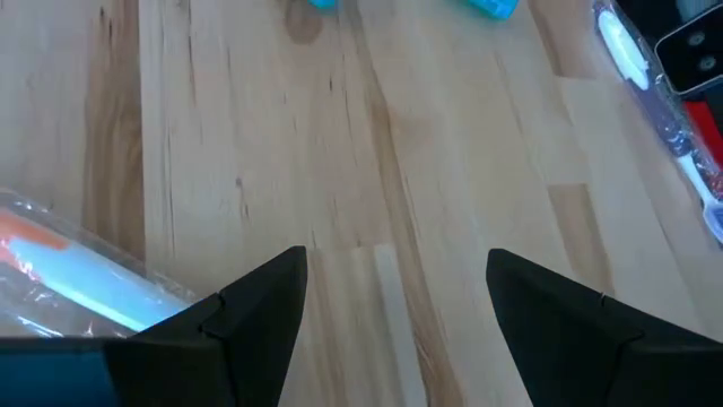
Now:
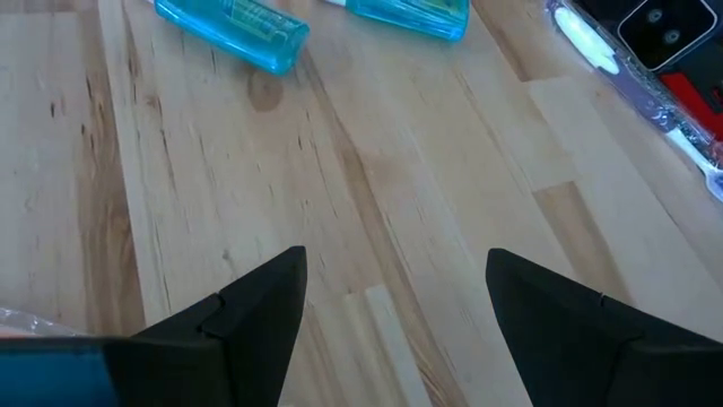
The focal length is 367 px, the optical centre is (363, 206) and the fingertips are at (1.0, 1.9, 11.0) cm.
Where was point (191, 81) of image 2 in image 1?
out of view
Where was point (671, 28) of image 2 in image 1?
[708, 55]
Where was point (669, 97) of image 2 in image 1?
[689, 123]
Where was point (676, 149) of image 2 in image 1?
[683, 175]
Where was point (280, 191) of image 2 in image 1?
[304, 128]
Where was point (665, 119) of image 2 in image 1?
[681, 144]
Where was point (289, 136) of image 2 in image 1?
[321, 74]
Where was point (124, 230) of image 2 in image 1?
[134, 131]
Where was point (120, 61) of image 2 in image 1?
out of view
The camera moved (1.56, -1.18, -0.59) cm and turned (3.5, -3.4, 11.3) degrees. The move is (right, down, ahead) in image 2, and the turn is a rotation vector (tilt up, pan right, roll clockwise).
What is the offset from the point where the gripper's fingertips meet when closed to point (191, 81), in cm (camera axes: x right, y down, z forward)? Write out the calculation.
In image 1: out of view, so can't triangulate
Depth by eye ~ 17.0 cm
Right of the camera = (x - centre x) * depth / focal length = (191 - 363) * 17.0 / 367 = -8.0 cm
Down from the camera = (y - centre y) * depth / focal length = (81 - 206) * 17.0 / 367 = -5.8 cm
From the fingertips = (right, down, depth) - fingertips = (-8.0, -5.8, 17.0) - (1.0, 1.9, 11.0) = (-9.0, -7.7, 6.0) cm
Between the fingers? no
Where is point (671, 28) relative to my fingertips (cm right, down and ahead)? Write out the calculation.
In image 1: (708, 55)
Lens distortion: small
Corrected for the turn = (708, 55) rotated by (-3.5, 3.4, -11.3) degrees = (704, 5)
Parallax in x = 704 - 671 = 33 px
Pixels from centre = 704 - 363 = 341 px
Depth = (focal length * move right - pixels from centre * move ahead) / parallax = (367 * 1.56 - 341 * (-0.59)) / 33 = (572.52 - (-201.19)) / 33 = 773.71 / 33 = 23.4 cm
Right of the camera ~ 19.9 cm
Down from the camera ~ -11.5 cm
From the fingertips = (right, down, depth) - fingertips = (19.9, -11.5, 23.4) - (1.0, 1.9, 11.0) = (18.9, -13.4, 12.4) cm
Between the fingers? no
